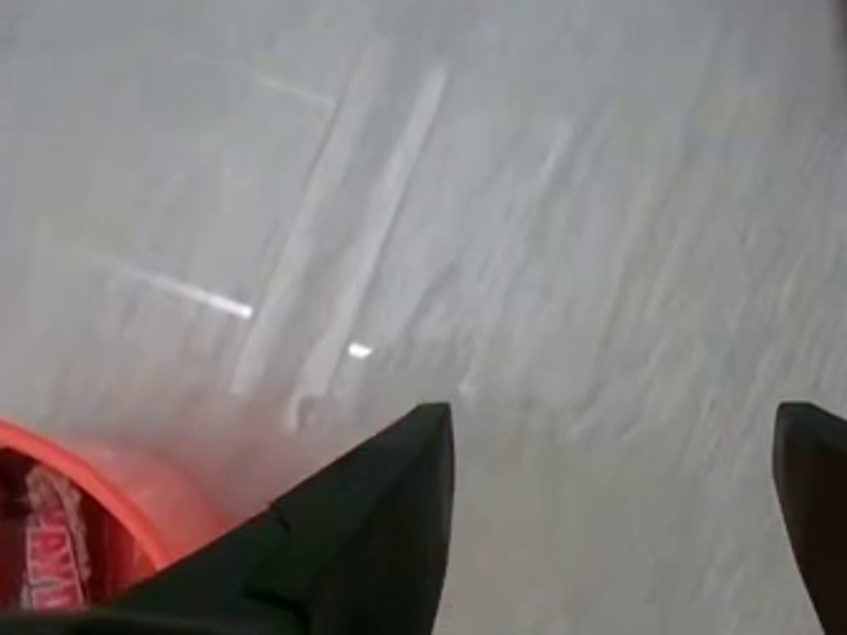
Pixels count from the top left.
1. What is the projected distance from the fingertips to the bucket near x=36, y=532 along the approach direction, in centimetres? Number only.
12.2
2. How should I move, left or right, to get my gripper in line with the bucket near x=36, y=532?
left
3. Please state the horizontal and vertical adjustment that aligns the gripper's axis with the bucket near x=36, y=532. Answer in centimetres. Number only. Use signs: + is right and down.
-17.3, 9.9
